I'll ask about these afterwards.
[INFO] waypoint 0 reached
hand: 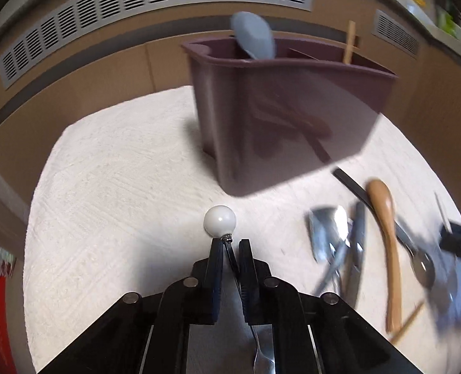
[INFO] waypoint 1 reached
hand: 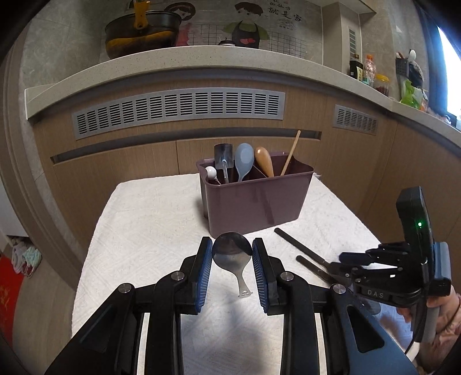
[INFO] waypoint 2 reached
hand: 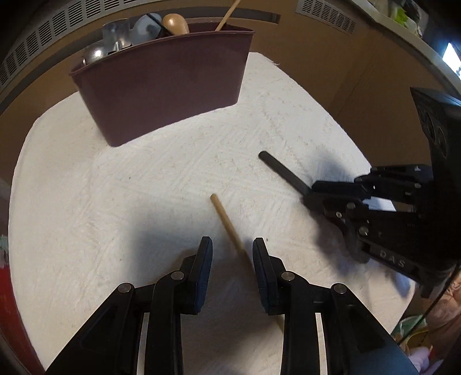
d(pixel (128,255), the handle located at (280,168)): 16.2 cm
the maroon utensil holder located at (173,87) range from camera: 14.6 cm
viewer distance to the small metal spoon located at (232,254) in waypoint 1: 12.5 cm
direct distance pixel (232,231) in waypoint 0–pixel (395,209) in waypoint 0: 16.6 cm
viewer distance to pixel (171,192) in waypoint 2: 15.1 cm
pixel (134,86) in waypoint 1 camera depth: 32.0 cm
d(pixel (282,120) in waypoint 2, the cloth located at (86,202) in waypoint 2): 25.0 cm
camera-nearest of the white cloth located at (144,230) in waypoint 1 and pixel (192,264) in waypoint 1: Pixel (192,264) in waypoint 1
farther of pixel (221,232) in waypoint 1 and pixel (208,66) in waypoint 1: Pixel (208,66) in waypoint 1
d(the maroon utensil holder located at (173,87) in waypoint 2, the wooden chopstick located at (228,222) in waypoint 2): 14.1 cm
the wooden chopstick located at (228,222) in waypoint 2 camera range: 14.5 cm
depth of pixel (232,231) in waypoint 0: 13.6 cm
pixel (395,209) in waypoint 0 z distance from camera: 14.4 cm
